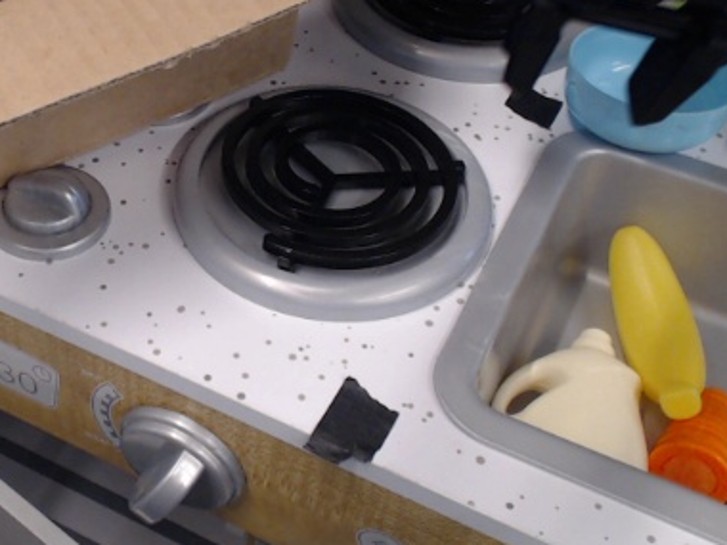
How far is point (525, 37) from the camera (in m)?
0.451
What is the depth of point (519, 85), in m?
0.472
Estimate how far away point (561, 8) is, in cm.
43.9
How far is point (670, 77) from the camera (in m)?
0.458
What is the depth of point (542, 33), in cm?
44.8
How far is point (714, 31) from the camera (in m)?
0.441
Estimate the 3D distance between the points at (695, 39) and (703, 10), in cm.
1.6
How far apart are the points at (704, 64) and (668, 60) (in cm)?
1.9
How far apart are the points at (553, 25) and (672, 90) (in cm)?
6.0
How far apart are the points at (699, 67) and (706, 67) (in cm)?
0.3
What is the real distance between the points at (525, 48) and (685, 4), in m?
0.067
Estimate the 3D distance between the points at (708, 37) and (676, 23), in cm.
1.3
